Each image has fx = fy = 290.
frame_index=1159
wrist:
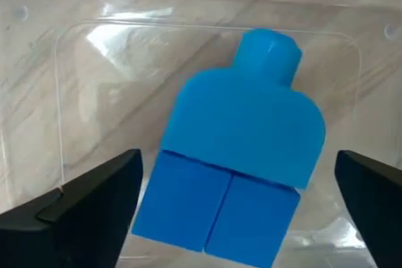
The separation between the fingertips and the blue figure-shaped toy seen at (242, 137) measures 1.3 cm.
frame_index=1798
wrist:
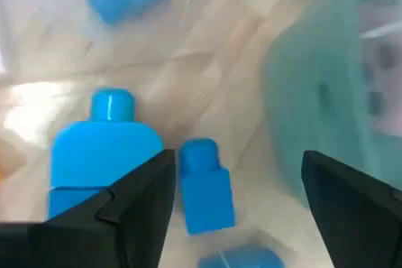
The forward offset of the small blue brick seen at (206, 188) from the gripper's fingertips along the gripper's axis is 6.0 cm.
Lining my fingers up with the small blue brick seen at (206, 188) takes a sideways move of 1.7 cm left.
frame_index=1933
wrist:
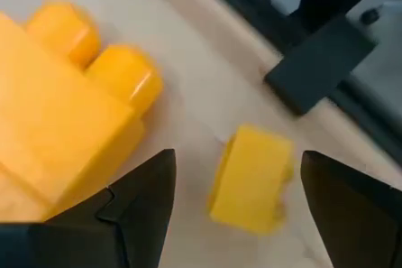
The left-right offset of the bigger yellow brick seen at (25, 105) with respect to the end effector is 7.4 cm left.
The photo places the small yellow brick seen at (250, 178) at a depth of 9.1 cm.
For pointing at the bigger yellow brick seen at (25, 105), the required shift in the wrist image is up.
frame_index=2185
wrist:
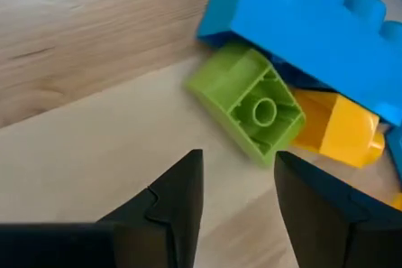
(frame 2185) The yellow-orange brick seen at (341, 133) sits 6.7 cm from the gripper's fingertips.
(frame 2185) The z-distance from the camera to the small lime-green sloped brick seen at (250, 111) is 13.1 cm.
